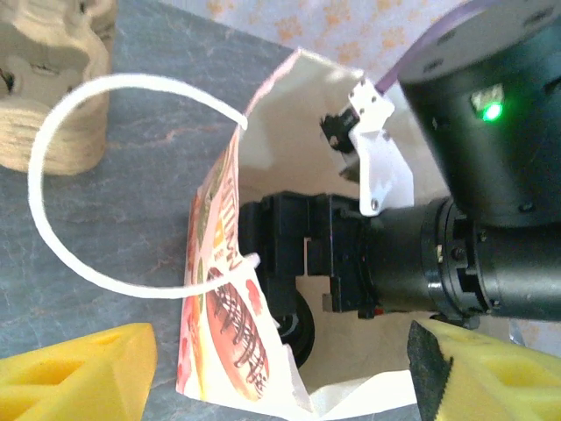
Check: point (458, 249) nearer than 7.3 centimetres to camera?
[A] Yes [B] No
-> B
Can you see whether point (128, 57) or point (276, 288) is farther from the camera?
[A] point (276, 288) [B] point (128, 57)
-> B
Can you tell me which is farther away, point (102, 297) or point (248, 255)?
[A] point (102, 297) [B] point (248, 255)
-> A
Work out how far point (481, 23) is from the camera's viewpoint.
[A] 11.6 centimetres [B] 6.5 centimetres
-> A
How far does point (230, 76) lie from the point of view of this shot?
[A] 58.1 centimetres [B] 91.6 centimetres
-> A
